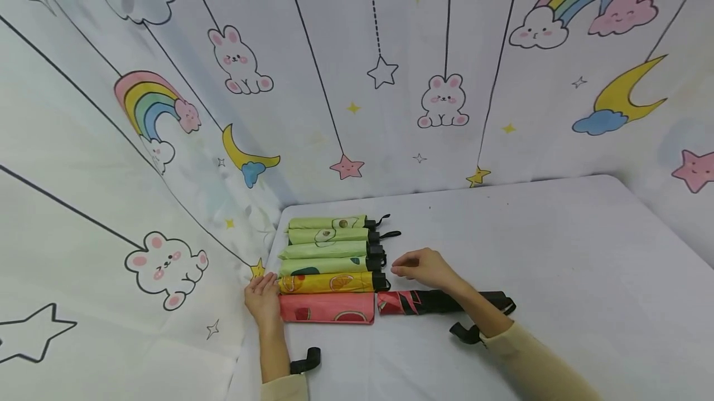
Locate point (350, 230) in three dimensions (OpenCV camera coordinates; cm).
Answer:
(-1.1, 9.1, 71.2)

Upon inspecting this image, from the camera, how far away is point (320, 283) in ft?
2.052

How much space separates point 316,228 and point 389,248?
0.219m

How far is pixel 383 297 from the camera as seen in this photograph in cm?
57.6

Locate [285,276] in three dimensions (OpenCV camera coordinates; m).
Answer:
(-0.175, 0.214, 0.664)

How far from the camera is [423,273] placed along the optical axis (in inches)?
20.02

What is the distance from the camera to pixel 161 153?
1.494 feet

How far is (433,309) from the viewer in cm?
56.2

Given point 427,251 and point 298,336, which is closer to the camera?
point 427,251

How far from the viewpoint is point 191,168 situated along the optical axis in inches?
20.42

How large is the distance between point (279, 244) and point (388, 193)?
38.3 centimetres

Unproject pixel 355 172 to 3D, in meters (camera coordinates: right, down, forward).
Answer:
(0.002, -0.093, 0.790)

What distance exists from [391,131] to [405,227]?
29.5 cm

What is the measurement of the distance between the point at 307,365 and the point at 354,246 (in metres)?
0.297

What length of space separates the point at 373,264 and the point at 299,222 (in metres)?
0.286

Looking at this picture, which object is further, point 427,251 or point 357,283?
point 357,283

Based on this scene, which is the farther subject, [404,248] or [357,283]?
[404,248]

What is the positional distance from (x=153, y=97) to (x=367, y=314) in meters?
0.626

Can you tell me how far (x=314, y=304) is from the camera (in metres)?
0.609

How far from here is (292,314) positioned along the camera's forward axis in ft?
1.977

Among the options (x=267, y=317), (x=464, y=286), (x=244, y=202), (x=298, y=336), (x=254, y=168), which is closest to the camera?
(x=464, y=286)

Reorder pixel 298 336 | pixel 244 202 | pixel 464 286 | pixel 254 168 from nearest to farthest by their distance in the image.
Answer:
pixel 464 286, pixel 298 336, pixel 244 202, pixel 254 168

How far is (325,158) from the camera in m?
0.746
